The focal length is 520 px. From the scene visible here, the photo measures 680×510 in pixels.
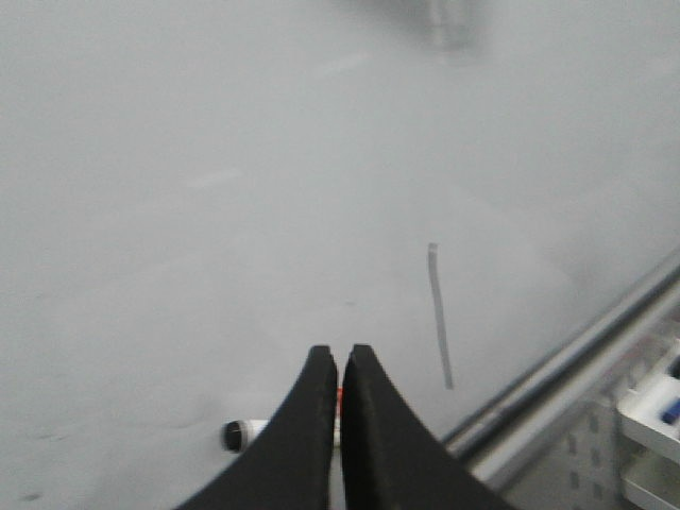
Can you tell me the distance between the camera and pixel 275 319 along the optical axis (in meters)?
0.263

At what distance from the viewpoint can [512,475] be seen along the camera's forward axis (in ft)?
1.339

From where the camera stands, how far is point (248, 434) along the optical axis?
0.259 metres

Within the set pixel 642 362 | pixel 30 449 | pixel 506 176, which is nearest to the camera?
pixel 30 449

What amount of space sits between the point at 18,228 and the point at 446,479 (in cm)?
19.0

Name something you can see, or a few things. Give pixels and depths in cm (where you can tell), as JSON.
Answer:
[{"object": "marker", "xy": [245, 434]}, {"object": "stroke", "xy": [438, 315], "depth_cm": 33.3}]

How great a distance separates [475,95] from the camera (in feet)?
1.054

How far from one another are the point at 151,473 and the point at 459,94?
258 mm

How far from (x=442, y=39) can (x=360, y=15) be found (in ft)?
0.194

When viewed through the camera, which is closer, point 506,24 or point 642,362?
point 506,24

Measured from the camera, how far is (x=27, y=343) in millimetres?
204

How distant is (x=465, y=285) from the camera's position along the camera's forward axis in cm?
34.4

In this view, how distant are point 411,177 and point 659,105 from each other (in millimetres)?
316

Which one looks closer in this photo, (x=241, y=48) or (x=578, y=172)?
(x=241, y=48)

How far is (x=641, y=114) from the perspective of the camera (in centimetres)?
46.2

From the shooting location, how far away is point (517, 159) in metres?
0.356

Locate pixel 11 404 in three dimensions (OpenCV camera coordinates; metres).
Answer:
(-0.127, 0.066, 0.204)

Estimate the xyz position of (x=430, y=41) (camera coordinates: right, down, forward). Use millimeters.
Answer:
(51, -107, 295)
